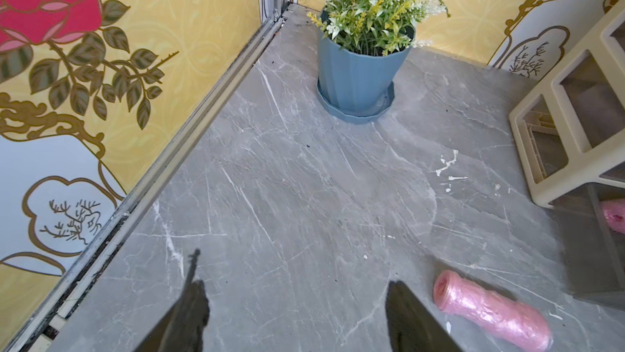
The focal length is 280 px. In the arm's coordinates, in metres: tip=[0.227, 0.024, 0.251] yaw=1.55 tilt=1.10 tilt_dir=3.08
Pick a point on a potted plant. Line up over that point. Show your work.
Potted plant: at (372, 12)
Where the gripper would land: (278, 337)
Offset right in the picture ≈ 0.098 m
Offset up in the picture ≈ 0.286 m
Picture right, in the arm's axes = (cos(yaw), sin(yaw)) = (cos(1.55), sin(1.55)) = (0.021, 1.000)
Picture up, in the arm's axes = (-sin(yaw), cos(yaw)) = (-1.000, 0.021)
Move = offset right × picture right + offset up × picture up = 0.098 × (0.021, 1.000) + 0.286 × (-1.000, 0.021) = (-0.284, 0.104) m
Goal = tip + move = (0.227, 0.024) + (-0.284, 0.104) = (-0.057, 0.128) m
Length of the move = √((-0.284)² + 0.104²) = 0.302 m
Lined up before the move (within 0.02 m)? 0.302 ≥ 0.02, so no
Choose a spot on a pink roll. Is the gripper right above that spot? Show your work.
Pink roll: at (511, 320)
Where the gripper would land: (278, 337)
Offset right in the picture ≈ 0.234 m
Offset up in the picture ≈ 0.011 m
Picture right, in the arm's axes = (cos(yaw), sin(yaw)) = (cos(1.55), sin(1.55)) = (0.021, 1.000)
Picture up, in the arm's axes = (-sin(yaw), cos(yaw)) = (-1.000, 0.021)
Move = offset right × picture right + offset up × picture up = 0.234 × (0.021, 1.000) + 0.011 × (-1.000, 0.021) = (-0.006, 0.234) m
Goal = tip + move = (0.227, 0.024) + (-0.006, 0.234) = (0.221, 0.258) m
Length of the move = √((-0.006)² + 0.234²) = 0.234 m
Lined up (within 0.02 m)? 0.234 ≥ 0.02, so no
